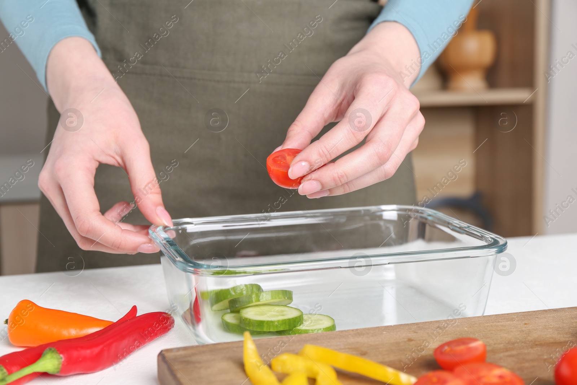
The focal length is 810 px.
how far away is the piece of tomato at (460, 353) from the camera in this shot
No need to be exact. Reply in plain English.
It's roughly 459 millimetres from the lens.
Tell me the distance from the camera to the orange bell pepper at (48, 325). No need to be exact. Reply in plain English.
That's 526 millimetres.
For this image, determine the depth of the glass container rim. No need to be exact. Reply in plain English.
About 502 millimetres from the camera.
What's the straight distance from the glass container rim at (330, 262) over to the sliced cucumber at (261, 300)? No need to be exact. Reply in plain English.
Close to 53 millimetres.
